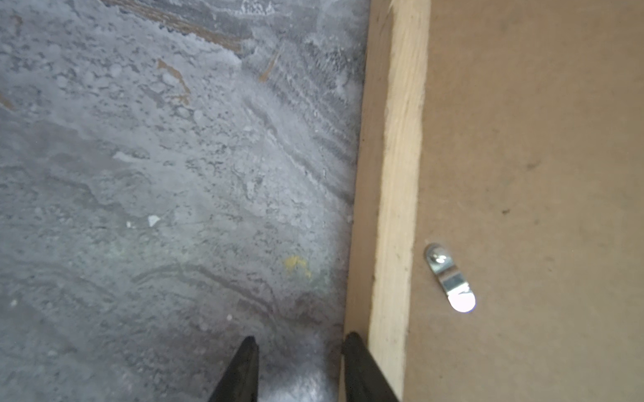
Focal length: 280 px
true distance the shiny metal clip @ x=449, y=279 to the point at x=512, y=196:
0.045 m
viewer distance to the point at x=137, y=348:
0.091 m
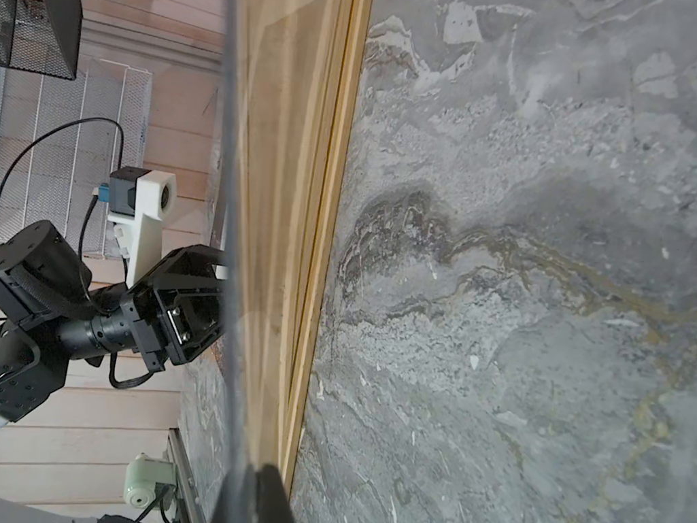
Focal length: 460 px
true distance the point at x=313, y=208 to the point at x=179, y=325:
0.138 m
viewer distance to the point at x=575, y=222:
0.190 m
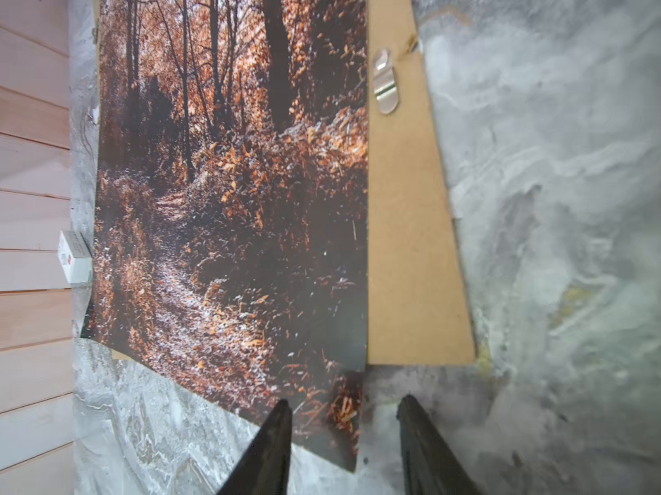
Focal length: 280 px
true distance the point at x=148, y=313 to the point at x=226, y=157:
0.126 m
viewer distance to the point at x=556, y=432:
0.069 m
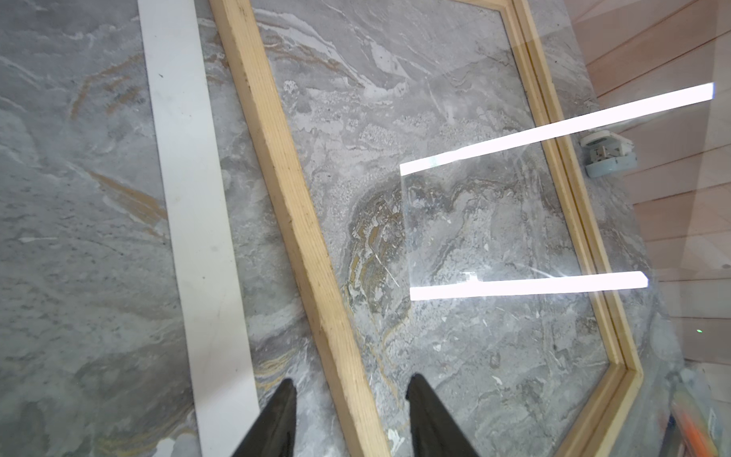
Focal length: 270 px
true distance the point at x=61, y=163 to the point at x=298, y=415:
0.147 m
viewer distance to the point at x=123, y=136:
0.115 m
